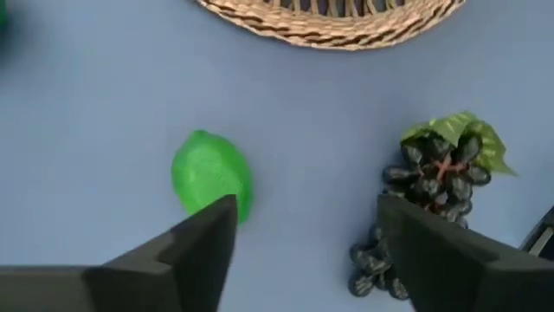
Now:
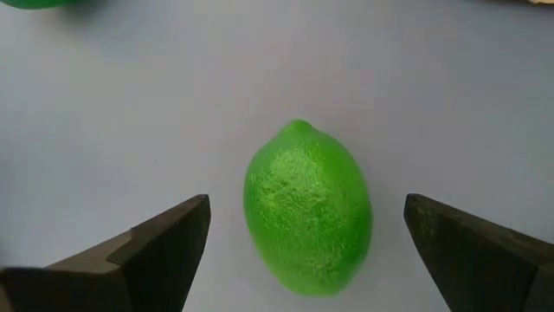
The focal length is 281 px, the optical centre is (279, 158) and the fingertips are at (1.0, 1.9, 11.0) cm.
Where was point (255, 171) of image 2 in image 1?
[178, 162]
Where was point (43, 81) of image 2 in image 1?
out of view
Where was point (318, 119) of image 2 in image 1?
[211, 124]
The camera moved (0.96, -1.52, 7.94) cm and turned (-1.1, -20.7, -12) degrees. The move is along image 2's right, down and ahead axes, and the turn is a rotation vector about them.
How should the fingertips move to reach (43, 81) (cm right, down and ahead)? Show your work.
Same point in image 1: out of view, so can't triangulate
Depth ≈ 18.9 cm
Right of the camera ≈ -16.1 cm
Down from the camera ≈ -5.3 cm
From the fingertips = (right, down, depth) - fingertips = (-16.1, -5.3, 18.9) - (1.0, 1.9, 11.0) = (-17.1, -7.2, 7.9) cm
If I closed now, would that point be between the fingertips? no
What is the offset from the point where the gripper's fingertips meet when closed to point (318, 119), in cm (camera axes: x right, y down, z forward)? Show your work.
Same point in image 1: (211, 124)
Lens distortion: small
Without the rotation = (211, 124) rotated by (1.1, 20.7, 12) degrees = (322, 116)
Parallax in x = 322 - 318 = 4 px, too small to triangulate
Depth ≈ 14.9 cm
Right of the camera = (x - centre x) · depth / focal length = (318 - 279) · 14.9 / 281 = 2.1 cm
Down from the camera = (y - centre y) · depth / focal length = (119 - 158) · 14.9 / 281 = -2.1 cm
From the fingertips = (right, down, depth) - fingertips = (2.1, -2.1, 14.9) - (1.0, 1.9, 11.0) = (1.1, -4.0, 3.9) cm
If I closed now, would that point be between the fingertips? no
